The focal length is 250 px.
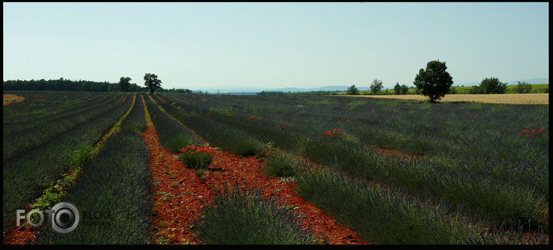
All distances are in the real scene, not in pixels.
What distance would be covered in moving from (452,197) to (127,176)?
505 centimetres

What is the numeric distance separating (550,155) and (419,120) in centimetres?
1059

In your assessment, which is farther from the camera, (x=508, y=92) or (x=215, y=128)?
(x=508, y=92)

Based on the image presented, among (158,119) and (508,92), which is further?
(508,92)

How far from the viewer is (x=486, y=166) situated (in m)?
4.39

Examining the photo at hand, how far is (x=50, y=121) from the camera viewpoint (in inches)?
519

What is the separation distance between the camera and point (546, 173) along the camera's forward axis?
3.74 metres

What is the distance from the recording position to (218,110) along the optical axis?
2158cm

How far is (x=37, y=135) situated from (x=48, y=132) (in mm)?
724

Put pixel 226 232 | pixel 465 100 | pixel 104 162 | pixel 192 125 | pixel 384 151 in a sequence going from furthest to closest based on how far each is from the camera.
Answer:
pixel 465 100 > pixel 192 125 > pixel 384 151 > pixel 104 162 > pixel 226 232

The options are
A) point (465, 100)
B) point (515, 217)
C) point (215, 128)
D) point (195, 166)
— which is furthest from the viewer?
point (465, 100)

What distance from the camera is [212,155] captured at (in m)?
6.32

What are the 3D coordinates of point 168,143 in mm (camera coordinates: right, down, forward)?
(-3513, 602, 7965)

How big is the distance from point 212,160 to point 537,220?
5.85 metres

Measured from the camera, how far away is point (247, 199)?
121 inches

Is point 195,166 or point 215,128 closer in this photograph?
point 195,166

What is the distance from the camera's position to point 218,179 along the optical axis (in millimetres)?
5238

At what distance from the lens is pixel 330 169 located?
475 centimetres

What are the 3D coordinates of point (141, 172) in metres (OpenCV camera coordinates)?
(-2.52, 0.88, 4.59)

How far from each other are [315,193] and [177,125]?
893cm

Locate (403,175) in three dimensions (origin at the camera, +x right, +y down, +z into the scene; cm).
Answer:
(222, 88, 430)

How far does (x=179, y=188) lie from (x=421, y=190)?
4339 millimetres

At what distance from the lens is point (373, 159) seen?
201 inches
